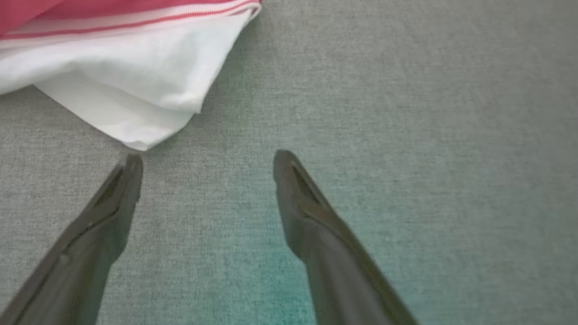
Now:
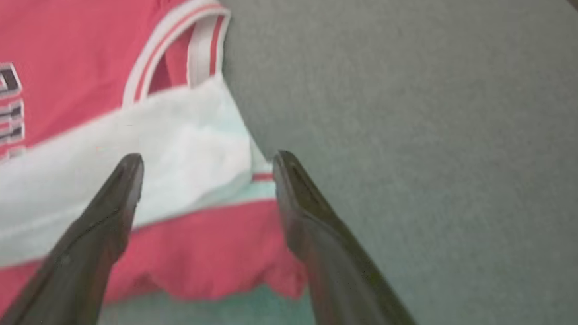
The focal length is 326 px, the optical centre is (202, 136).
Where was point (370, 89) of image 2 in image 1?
[524, 10]
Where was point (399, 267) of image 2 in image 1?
[565, 155]
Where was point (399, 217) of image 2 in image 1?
[562, 114]
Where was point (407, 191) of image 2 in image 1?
[568, 94]
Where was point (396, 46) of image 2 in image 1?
out of view
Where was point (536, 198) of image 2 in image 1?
out of view
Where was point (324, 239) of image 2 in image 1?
on the gripper
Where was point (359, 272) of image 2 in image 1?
on the gripper
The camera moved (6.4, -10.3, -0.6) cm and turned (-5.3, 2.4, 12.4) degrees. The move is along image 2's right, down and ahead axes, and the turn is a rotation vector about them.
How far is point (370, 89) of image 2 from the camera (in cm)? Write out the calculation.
Match in image 1: (524, 10)
Lens distortion: too large to triangulate
Estimated depth ~ 19.0 cm
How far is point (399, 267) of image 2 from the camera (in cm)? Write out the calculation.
Match in image 1: (565, 155)
Lens distortion: too large to triangulate
Estimated depth ~ 15.4 cm
